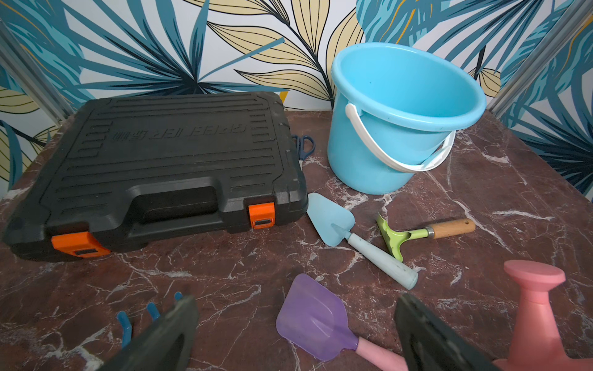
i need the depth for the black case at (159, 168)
approx. 301 mm
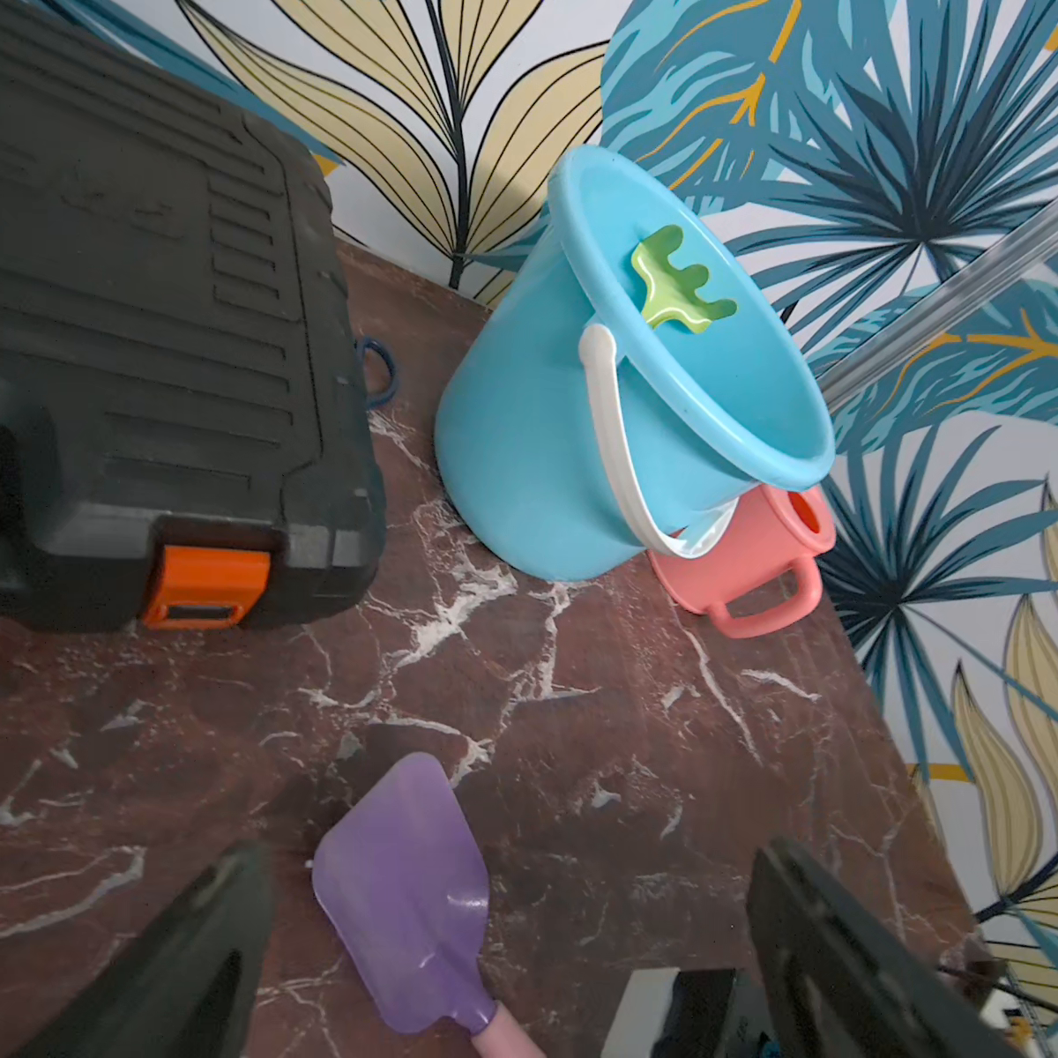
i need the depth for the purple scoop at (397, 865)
approx. 246 mm
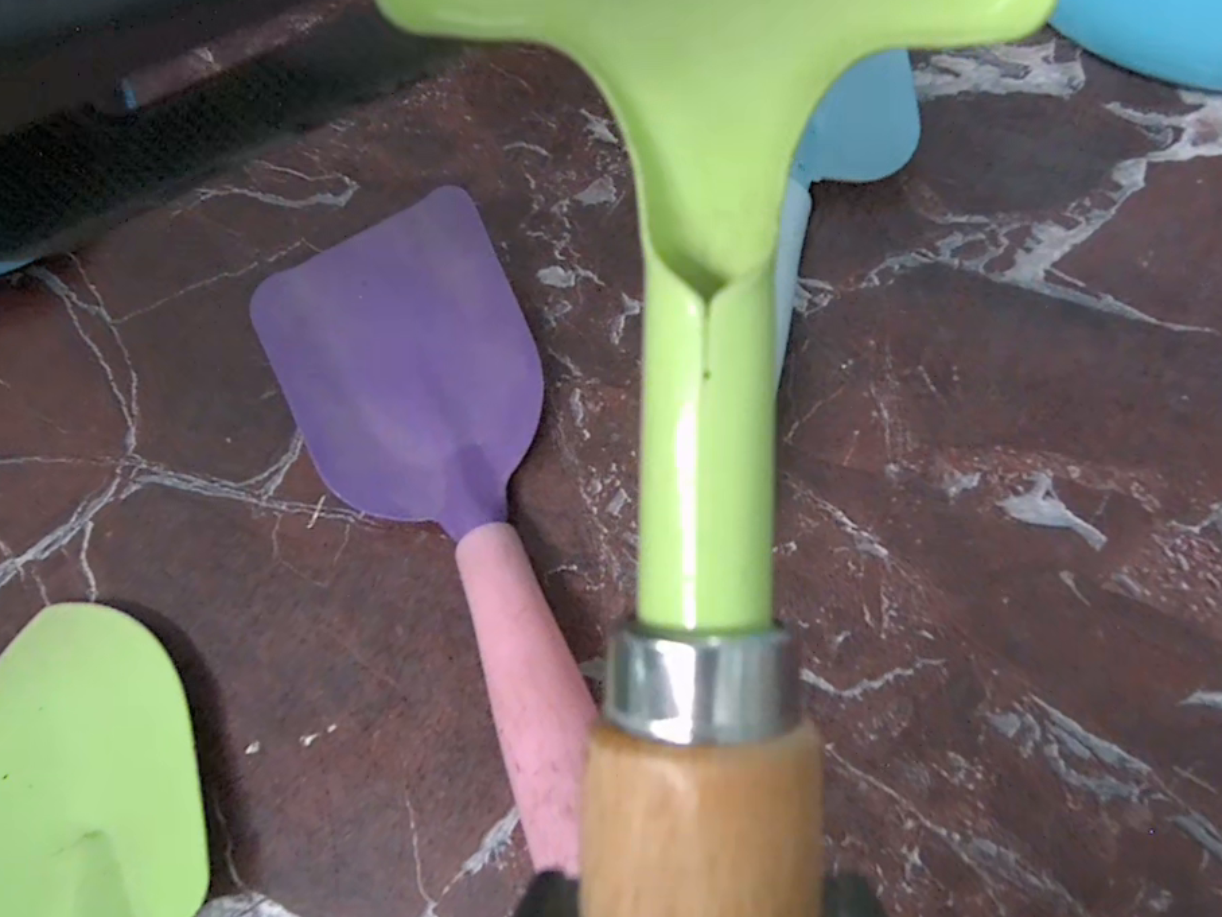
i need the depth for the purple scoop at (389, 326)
approx. 274 mm
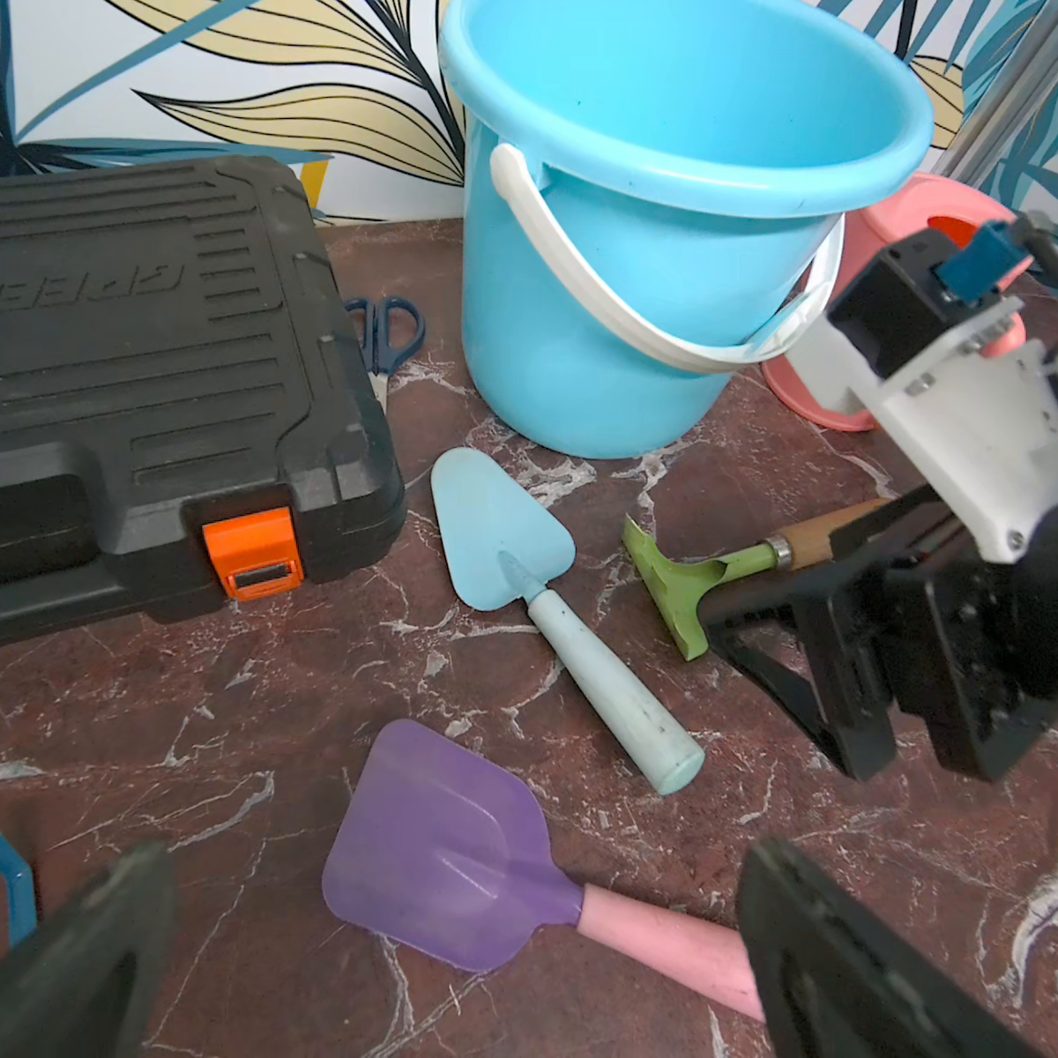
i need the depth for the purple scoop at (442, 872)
approx. 243 mm
